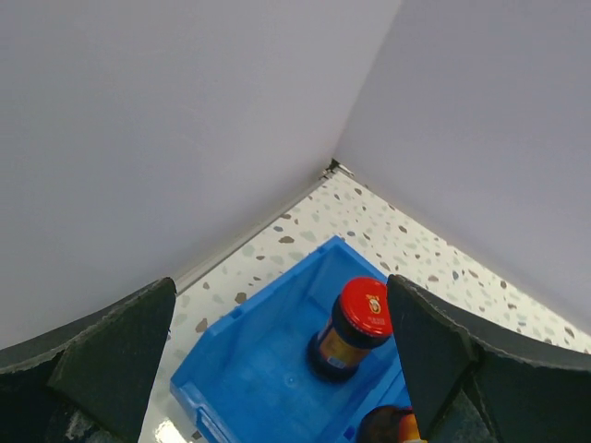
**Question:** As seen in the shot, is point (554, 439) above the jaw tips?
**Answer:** no

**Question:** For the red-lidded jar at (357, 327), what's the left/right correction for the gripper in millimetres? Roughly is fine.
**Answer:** 62 right

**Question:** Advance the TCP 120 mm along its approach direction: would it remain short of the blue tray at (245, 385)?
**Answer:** no

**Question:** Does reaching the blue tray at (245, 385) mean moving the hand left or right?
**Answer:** left

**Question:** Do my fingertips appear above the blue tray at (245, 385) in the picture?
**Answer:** yes

